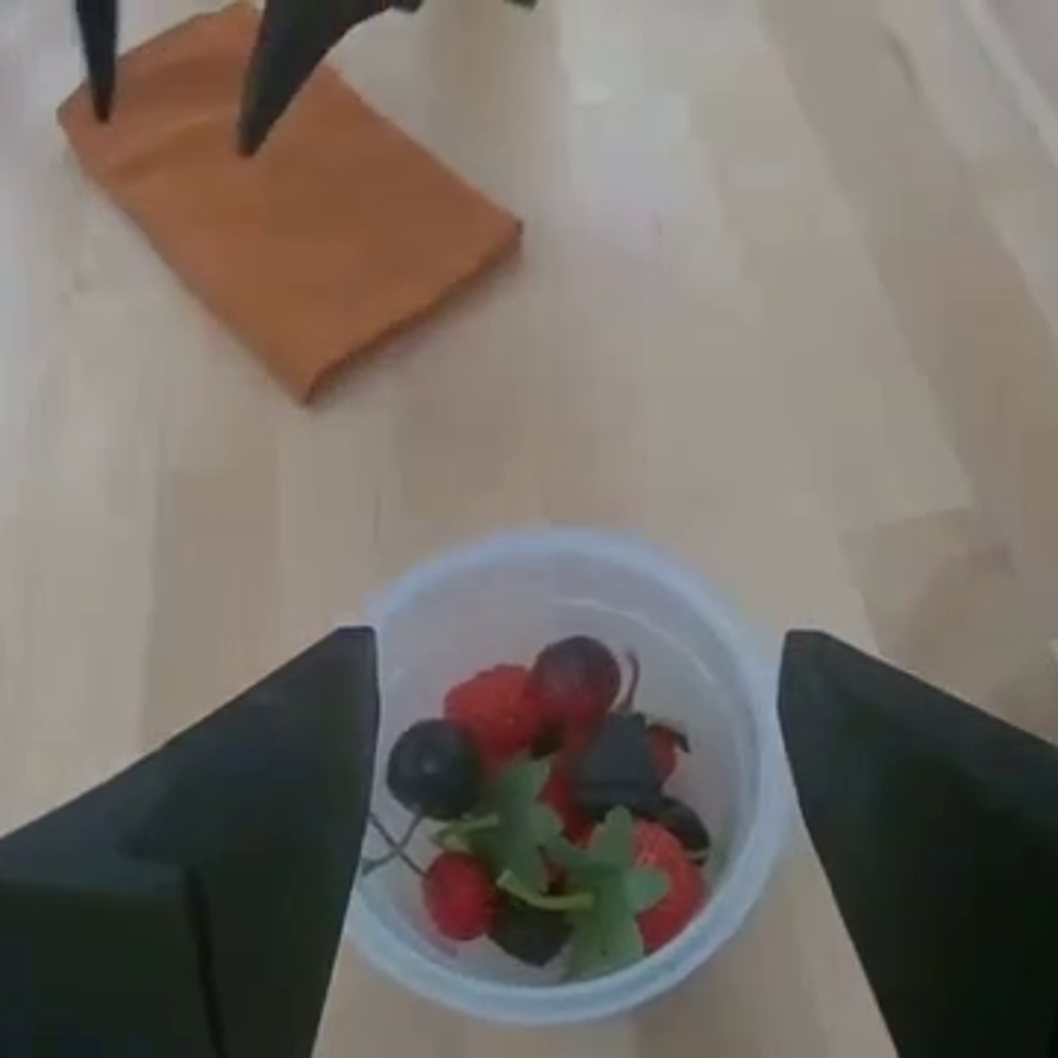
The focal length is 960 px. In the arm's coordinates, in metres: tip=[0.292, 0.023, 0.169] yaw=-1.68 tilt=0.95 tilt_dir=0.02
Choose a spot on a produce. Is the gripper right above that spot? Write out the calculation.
Produce: at (548, 800)
Going straight down, the gripper lands at: (651, 910)
Offset right in the picture: about -0.023 m
Offset up in the picture: about 0.028 m
Picture right, in the arm's axes = (cos(yaw), sin(yaw)) = (cos(-1.68), sin(-1.68)) = (-0.109, -0.994)
Picture up, in the arm's axes = (-sin(yaw), cos(yaw)) = (0.994, -0.109)
Move = offset right * picture right + offset up * picture up = -0.023 * (-0.109, -0.994) + 0.028 * (0.994, -0.109) = (0.030, 0.020) m
New position = tip + move = (0.292, 0.023) + (0.030, 0.020) = (0.322, 0.043) m
Length of the move = sqrt(0.030^2 + 0.020^2) = 0.036 m
Lined up (within 0.02 m)? 0.036 >= 0.02, so no
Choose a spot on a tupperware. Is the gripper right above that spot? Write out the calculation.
Tupperware: at (562, 601)
Going straight down, the gripper lands at: (651, 910)
Offset right in the picture: about -0.016 m
Offset up in the picture: about 0.069 m
Picture right, in the arm's axes = (cos(yaw), sin(yaw)) = (cos(-1.68), sin(-1.68)) = (-0.109, -0.994)
Picture up, in the arm's axes = (-sin(yaw), cos(yaw)) = (0.994, -0.109)
Move = offset right * picture right + offset up * picture up = -0.016 * (-0.109, -0.994) + 0.069 * (0.994, -0.109) = (0.070, 0.008) m
New position = tip + move = (0.292, 0.023) + (0.070, 0.008) = (0.362, 0.031) m
Length of the move = sqrt(0.070^2 + 0.008^2) = 0.070 m
Lined up (within 0.02 m)? 0.070 >= 0.02, so no
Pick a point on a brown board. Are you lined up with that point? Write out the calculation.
Brown board: at (283, 218)
Going straight down, the gripper lands at: (651, 910)
Offset right in the picture: about -0.133 m
Offset up in the picture: about 0.289 m
Picture right, in the arm's axes = (cos(yaw), sin(yaw)) = (cos(-1.68), sin(-1.68)) = (-0.109, -0.994)
Picture up, in the arm's axes = (-sin(yaw), cos(yaw)) = (0.994, -0.109)
Move = offset right * picture right + offset up * picture up = -0.133 * (-0.109, -0.994) + 0.289 * (0.994, -0.109) = (0.302, 0.101) m
New position = tip + move = (0.292, 0.023) + (0.302, 0.101) = (0.594, 0.124) m
Length of the move = sqrt(0.302^2 + 0.101^2) = 0.318 m
Lined up (within 0.02 m)? 0.318 >= 0.02, so no
